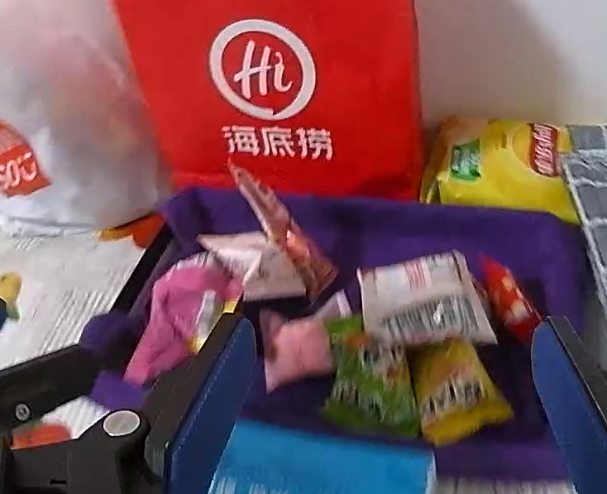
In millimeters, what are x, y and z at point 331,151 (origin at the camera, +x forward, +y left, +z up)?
(400, -21, 75)

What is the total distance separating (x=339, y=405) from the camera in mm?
311

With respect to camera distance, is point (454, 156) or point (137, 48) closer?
point (137, 48)

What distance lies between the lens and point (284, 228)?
1.206 feet

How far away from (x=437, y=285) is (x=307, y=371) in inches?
4.26

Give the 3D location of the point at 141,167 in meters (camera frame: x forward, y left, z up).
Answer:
(0.477, 0.160, 0.073)

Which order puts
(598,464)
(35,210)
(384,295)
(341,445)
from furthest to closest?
(35,210) > (384,295) > (341,445) > (598,464)

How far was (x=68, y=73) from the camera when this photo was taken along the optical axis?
0.403 m

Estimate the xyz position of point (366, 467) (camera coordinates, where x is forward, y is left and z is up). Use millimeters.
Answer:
(240, -28, -112)

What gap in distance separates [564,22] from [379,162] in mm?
215

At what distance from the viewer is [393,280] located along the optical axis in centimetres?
30.9

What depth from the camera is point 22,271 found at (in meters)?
0.479

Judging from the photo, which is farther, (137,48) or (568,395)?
(137,48)

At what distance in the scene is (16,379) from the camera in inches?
5.40

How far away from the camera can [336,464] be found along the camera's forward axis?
243mm

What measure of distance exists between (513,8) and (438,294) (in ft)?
0.907

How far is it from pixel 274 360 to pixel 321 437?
0.092 meters

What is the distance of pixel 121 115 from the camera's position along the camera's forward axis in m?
0.452

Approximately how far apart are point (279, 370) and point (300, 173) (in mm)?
168

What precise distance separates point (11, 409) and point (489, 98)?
0.460 metres

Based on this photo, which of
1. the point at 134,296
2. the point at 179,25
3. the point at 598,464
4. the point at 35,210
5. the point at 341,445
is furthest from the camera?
the point at 35,210

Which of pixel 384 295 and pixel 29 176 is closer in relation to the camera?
pixel 384 295

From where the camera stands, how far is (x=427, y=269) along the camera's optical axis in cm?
29.9
